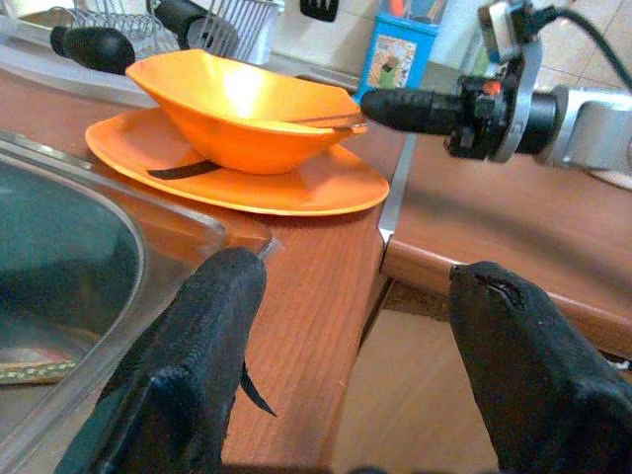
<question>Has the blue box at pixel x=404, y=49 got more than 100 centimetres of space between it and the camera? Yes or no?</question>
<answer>no</answer>
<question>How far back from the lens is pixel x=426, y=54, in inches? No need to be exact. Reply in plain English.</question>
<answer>Looking through the camera, pixel x=426, y=54 is about 23 inches away.</answer>
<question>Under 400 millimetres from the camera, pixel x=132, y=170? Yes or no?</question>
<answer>yes</answer>
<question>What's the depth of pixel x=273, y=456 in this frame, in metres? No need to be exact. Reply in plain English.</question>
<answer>Pixel x=273, y=456 lies at roughly 0.15 metres from the camera.</answer>
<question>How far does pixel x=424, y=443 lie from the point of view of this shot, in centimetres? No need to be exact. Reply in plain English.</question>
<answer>Pixel x=424, y=443 lies at roughly 46 centimetres from the camera.</answer>
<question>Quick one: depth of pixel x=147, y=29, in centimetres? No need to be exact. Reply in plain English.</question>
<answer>Looking through the camera, pixel x=147, y=29 is about 54 centimetres away.</answer>
